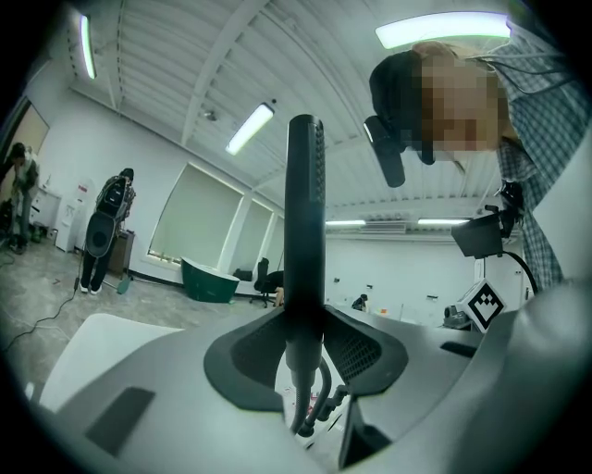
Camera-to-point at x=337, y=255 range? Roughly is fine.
16 feet
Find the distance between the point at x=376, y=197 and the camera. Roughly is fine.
9 feet
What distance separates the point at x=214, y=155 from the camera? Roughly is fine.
8 feet
